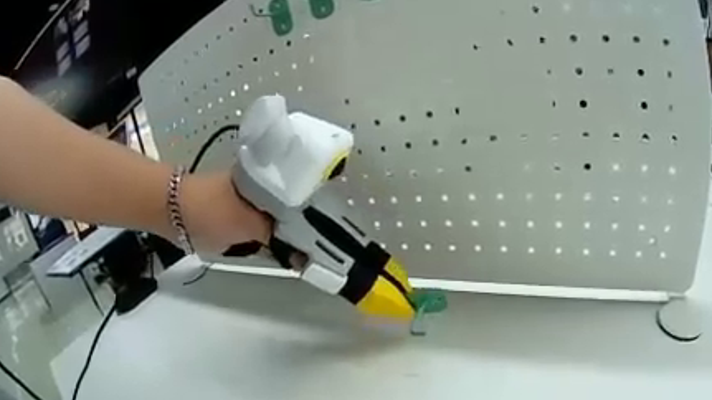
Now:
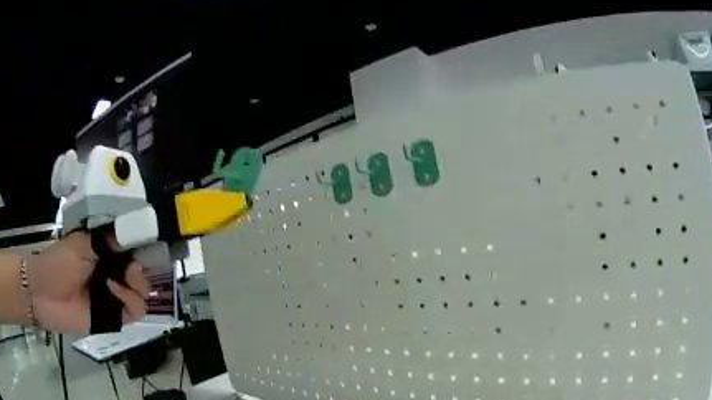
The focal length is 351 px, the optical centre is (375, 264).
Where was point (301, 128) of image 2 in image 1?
hidden
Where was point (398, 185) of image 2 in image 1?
[341, 5]
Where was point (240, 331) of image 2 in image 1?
hidden
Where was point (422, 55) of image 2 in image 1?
out of view
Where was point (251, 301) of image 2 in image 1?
[204, 162]
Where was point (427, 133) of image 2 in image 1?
out of view
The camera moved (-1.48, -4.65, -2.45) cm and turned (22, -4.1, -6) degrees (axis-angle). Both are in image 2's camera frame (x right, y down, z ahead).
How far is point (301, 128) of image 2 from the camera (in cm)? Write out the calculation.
Match in image 1: hidden, so can't triangulate
Estimated depth ≈ 403.1 cm
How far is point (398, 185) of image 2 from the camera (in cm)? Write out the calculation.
Match in image 1: (341, 5)
Lens distortion: too large to triangulate
Estimated depth ≈ 34.7 cm
